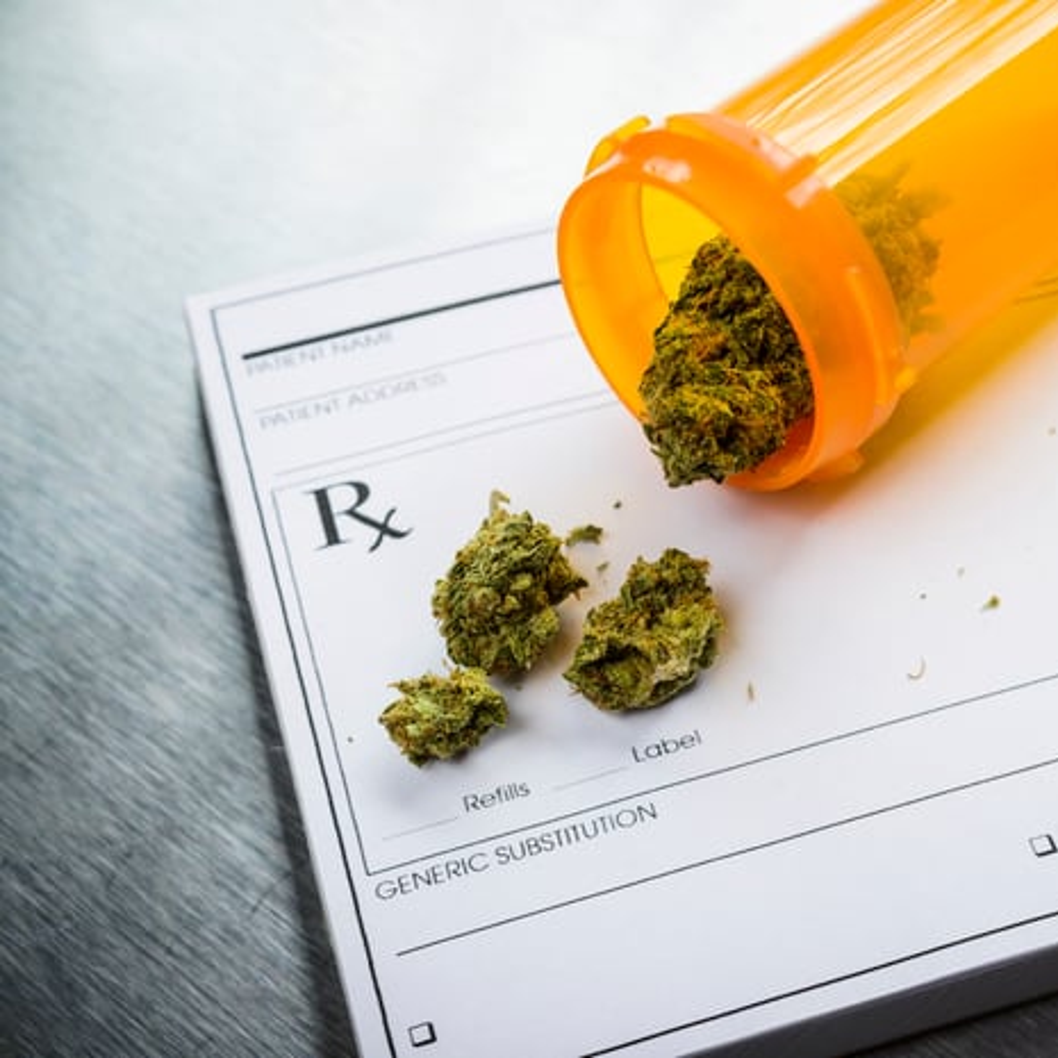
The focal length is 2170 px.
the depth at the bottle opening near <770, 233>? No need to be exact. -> 21 centimeters or so.
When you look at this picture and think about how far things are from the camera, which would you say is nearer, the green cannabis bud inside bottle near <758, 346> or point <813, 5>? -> The green cannabis bud inside bottle near <758, 346> is nearer.
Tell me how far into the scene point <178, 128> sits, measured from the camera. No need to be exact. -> Maybe 28 centimeters.
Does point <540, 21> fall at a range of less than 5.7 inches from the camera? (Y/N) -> N
